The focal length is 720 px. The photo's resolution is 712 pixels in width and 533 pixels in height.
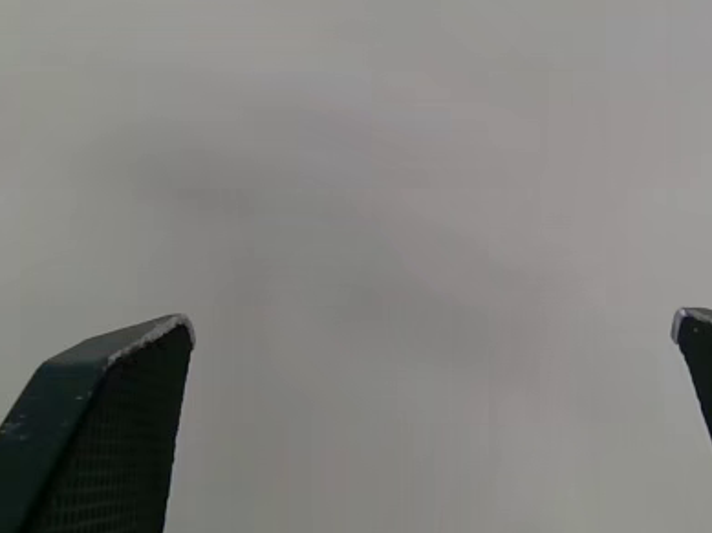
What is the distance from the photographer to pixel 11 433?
0.06 meters

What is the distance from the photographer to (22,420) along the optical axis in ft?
0.21

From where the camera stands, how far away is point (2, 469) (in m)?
0.06

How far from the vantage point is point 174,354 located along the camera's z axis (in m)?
0.09

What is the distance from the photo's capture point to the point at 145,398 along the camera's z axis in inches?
3.23
